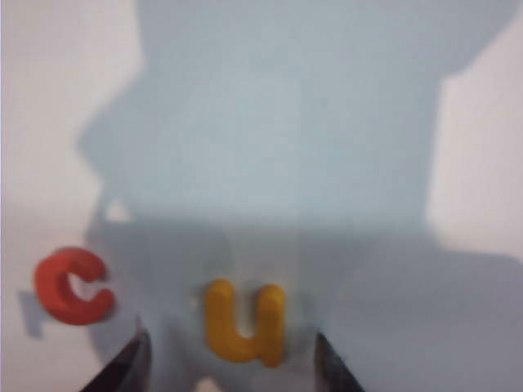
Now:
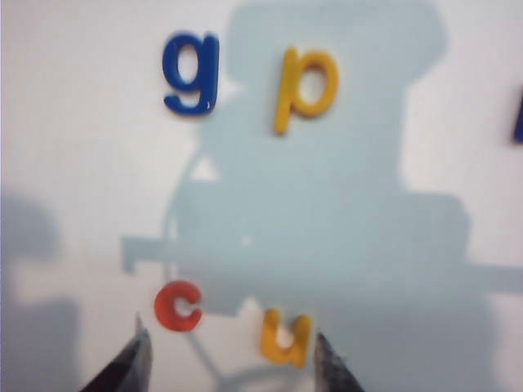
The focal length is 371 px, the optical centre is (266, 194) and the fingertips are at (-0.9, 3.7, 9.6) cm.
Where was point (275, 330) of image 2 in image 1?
[229, 311]
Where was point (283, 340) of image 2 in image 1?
[242, 326]
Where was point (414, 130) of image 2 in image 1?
out of view
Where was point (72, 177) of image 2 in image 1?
out of view
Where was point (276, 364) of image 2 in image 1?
[237, 362]
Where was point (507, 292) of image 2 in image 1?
out of view
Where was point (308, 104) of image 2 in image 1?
out of view
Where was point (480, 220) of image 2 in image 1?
out of view
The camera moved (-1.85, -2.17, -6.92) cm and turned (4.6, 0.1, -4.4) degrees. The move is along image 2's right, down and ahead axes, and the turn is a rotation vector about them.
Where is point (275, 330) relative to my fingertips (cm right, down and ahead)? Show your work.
Same point in image 1: (229, 311)
Lens distortion: small
Corrected for the turn = (229, 311) rotated by (-4.6, -0.1, 4.4) degrees = (217, 341)
Shift in x = 217 - 275 = -58 px
Pixels from centre = 217 - 266 = -49 px
Depth = (focal length * move right - pixels from centre * move ahead) / shift = (371 * (-1.85) - (-49) * (-6.92)) / (-58) = (-686.35 - 339.08) / (-58) = -1025.43 / (-58) = 17.7 cm
Right of the camera = (x - centre x) * depth / focal length = (275 - 266) * 17.7 / 371 = 0.4 cm
Down from the camera = (y - centre y) * depth / focal length = (330 - 194) * 17.7 / 371 = 6.5 cm
From the fingertips = (right, down, depth) - fingertips = (0.4, 6.5, 17.7) - (-0.9, 3.7, 9.6) = (1.3, 2.8, 8.1) cm
Between the fingers? no
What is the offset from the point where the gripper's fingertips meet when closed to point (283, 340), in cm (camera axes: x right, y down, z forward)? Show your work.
Same point in image 1: (242, 326)
Lens distortion: small
Corrected for the turn = (242, 326) rotated by (-4.6, -0.1, 4.4) degrees = (229, 358)
Shift in x = 229 - 283 = -54 px
Pixels from centre = 229 - 266 = -37 px
Depth = (focal length * move right - pixels from centre * move ahead) / shift = (371 * (-1.85) - (-37) * (-6.92)) / (-54) = (-686.35 - 256.04) / (-54) = -942.39 / (-54) = 17.5 cm
Right of the camera = (x - centre x) * depth / focal length = (283 - 266) * 17.5 / 371 = 0.8 cm
Down from the camera = (y - centre y) * depth / focal length = (340 - 194) * 17.5 / 371 = 6.9 cm
From the fingertips = (right, down, depth) - fingertips = (0.8, 6.9, 17.5) - (-0.9, 3.7, 9.6) = (1.7, 3.2, 7.9) cm
Between the fingers? no
